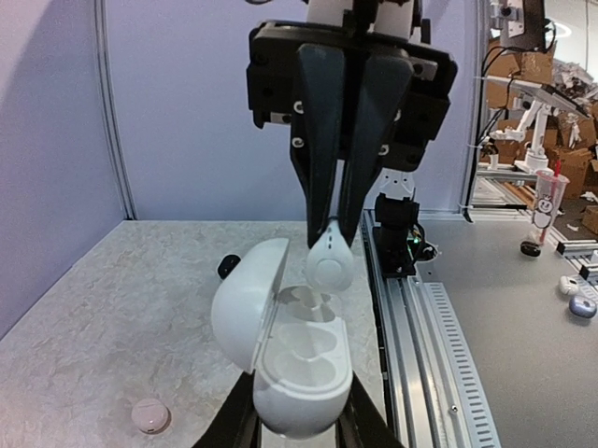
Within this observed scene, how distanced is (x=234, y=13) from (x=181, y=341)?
2.432ft

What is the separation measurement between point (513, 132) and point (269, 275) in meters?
1.365

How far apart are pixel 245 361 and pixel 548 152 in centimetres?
410.7

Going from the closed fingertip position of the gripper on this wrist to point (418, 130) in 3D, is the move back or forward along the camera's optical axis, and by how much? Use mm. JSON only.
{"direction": "forward", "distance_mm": 59}

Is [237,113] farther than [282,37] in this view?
Yes

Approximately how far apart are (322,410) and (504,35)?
0.931m

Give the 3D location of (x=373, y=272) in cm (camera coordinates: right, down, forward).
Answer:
(15.7, 10.6, 63.1)

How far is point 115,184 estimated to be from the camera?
87.7 centimetres

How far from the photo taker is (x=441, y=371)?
1.262 feet

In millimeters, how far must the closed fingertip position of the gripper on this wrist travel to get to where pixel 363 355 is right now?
378

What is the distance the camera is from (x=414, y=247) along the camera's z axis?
669 millimetres

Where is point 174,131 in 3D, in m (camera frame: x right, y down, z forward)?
(-0.342, -0.249, 0.822)

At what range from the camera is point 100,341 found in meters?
0.447

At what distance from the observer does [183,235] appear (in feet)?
2.572

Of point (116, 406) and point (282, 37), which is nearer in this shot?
point (282, 37)

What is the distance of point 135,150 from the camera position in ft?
2.824

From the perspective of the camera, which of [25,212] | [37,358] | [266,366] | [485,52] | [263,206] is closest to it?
[266,366]

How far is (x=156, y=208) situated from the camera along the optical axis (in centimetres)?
93.7

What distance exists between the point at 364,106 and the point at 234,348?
9.1 cm

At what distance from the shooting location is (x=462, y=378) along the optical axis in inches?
14.38

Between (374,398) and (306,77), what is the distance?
1.282 feet

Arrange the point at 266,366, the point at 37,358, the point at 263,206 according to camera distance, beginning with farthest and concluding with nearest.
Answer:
the point at 263,206, the point at 37,358, the point at 266,366

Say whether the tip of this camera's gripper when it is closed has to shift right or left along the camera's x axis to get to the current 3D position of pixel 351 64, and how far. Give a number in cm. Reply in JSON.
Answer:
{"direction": "right", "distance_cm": 2.3}

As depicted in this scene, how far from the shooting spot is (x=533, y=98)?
715mm

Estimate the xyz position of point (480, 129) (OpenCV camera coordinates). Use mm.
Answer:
(479, -236, 710)

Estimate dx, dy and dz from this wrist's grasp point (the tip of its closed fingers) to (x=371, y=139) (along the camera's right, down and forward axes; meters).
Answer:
(0.026, -0.081, 0.014)

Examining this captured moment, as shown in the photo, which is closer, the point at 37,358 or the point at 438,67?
the point at 438,67
